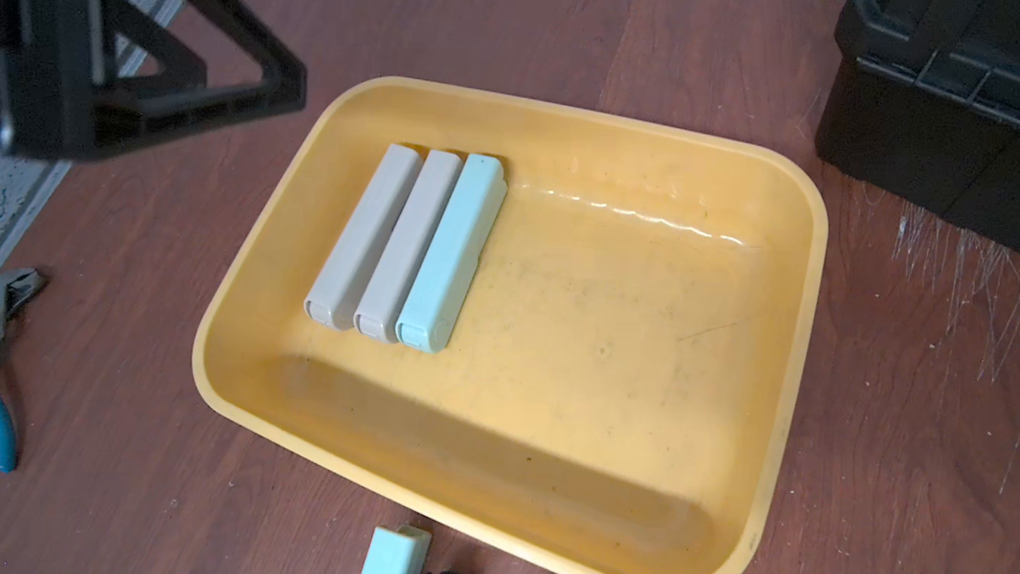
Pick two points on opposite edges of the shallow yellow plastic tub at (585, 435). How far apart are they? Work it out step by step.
Real size ≈ 25.3 cm
Edges: (442, 523), (609, 116)
Size in the image = sqrt((609 - 442)^2 + (523 - 116)^2) = 440 px
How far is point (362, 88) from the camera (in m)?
0.358
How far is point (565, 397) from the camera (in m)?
0.323
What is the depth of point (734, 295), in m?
0.330
